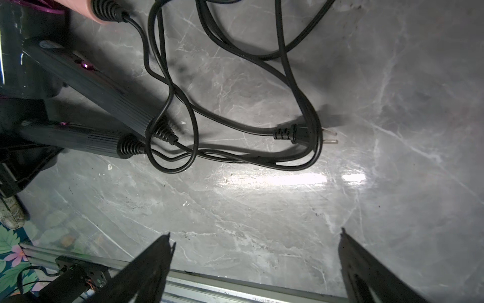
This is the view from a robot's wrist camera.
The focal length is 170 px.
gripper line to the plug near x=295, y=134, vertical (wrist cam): up by 0.025 metres
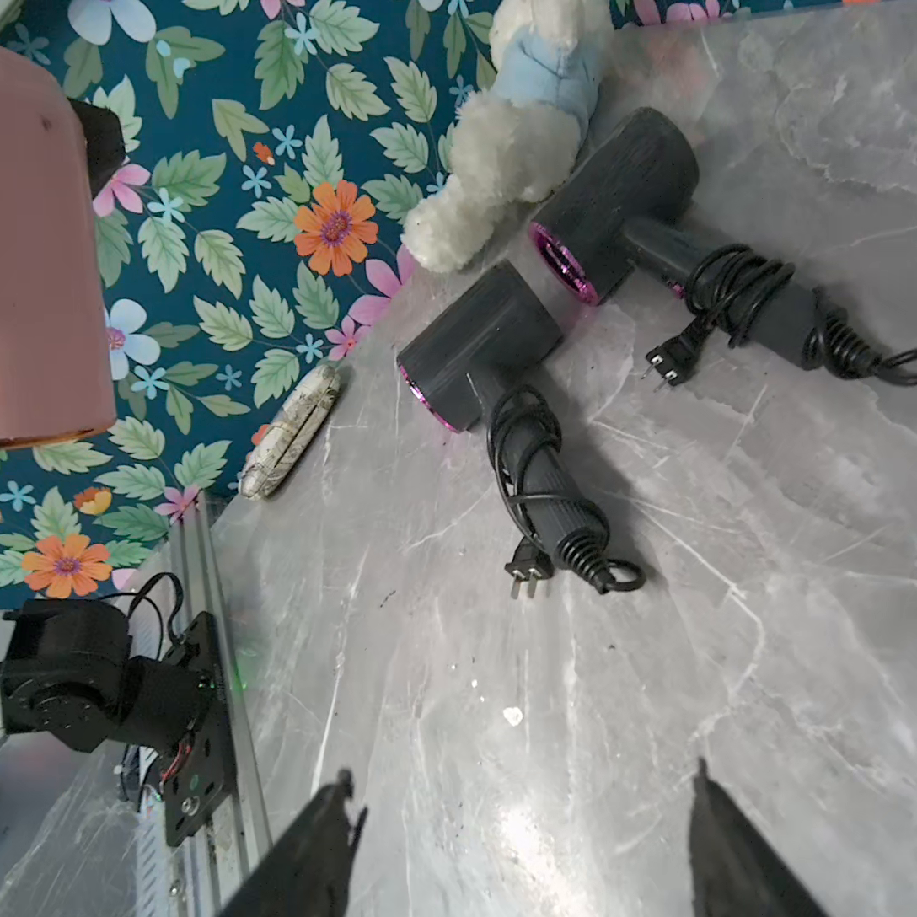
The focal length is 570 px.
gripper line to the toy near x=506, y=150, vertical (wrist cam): up by 0.112 metres
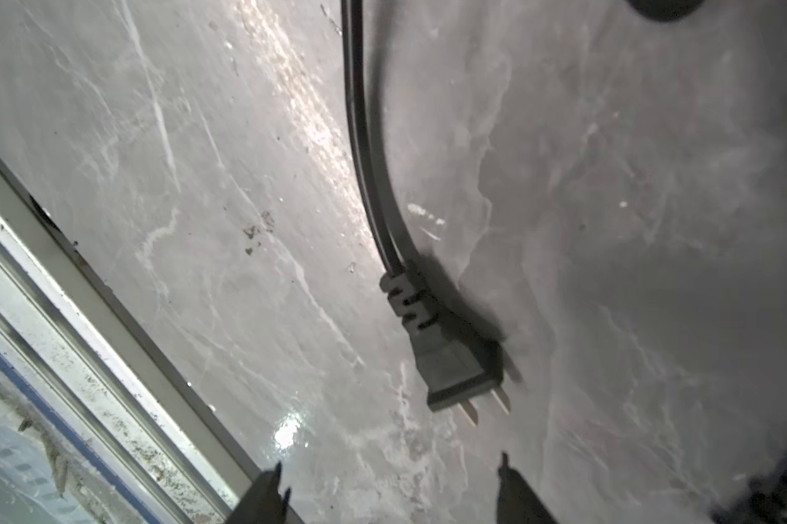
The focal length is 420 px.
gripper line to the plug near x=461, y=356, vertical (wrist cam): up by 0.004 metres
